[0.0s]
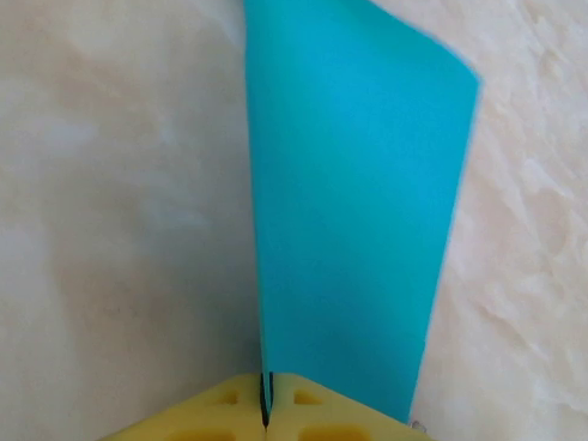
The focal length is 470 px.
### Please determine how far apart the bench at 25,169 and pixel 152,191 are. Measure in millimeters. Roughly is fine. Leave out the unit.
26

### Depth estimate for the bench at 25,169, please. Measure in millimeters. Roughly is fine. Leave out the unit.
93

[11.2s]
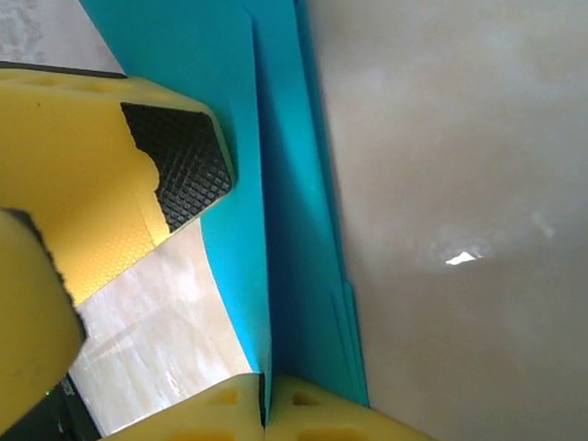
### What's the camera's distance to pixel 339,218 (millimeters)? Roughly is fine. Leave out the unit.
72

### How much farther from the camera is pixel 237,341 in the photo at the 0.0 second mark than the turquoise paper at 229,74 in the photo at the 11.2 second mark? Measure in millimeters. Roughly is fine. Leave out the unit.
28

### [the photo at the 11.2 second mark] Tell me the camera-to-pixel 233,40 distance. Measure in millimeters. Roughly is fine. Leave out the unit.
73

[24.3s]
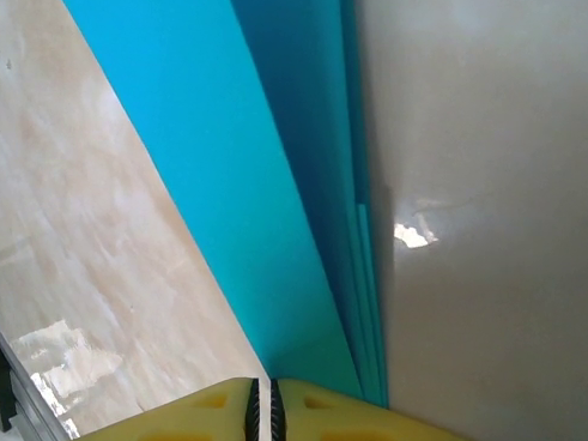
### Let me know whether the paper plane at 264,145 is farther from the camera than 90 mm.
no

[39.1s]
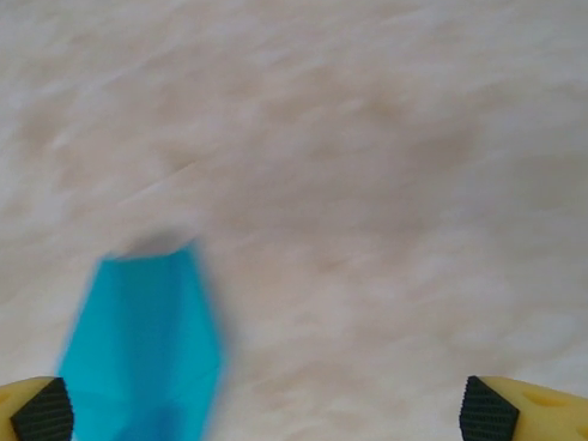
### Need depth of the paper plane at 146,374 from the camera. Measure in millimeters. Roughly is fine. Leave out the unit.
293

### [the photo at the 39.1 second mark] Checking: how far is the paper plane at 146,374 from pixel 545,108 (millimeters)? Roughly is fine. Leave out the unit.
339

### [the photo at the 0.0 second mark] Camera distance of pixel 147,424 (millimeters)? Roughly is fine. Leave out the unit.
69

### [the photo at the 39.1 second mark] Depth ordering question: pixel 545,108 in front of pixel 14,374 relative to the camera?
no

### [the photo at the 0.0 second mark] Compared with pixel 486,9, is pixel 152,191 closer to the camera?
yes

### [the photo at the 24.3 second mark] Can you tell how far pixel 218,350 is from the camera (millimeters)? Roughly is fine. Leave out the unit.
109

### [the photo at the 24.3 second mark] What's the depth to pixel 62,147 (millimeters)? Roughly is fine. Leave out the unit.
141

